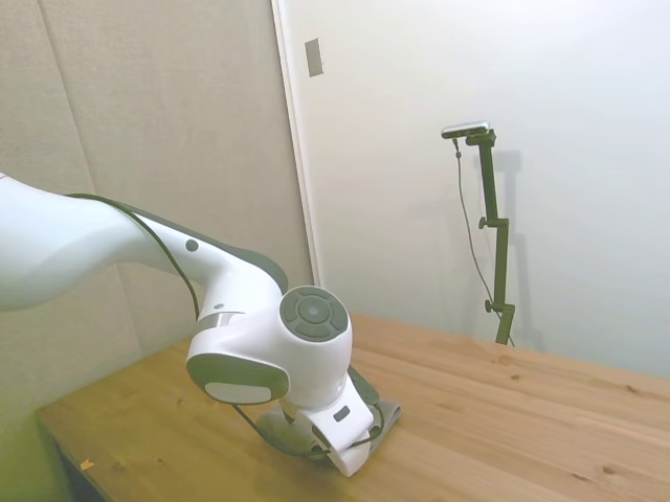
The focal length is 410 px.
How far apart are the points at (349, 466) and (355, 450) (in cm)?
2.3
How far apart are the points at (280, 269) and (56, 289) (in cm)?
23.7
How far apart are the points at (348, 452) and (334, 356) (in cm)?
15.7
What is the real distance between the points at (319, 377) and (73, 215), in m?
0.276
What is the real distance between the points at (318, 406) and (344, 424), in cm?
3.9
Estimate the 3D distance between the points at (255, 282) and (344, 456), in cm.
23.2
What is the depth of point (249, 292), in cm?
46.4
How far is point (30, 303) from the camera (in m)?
0.341
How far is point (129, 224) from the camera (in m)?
0.410
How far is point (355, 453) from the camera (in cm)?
49.7
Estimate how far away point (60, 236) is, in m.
0.340
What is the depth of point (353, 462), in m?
0.500
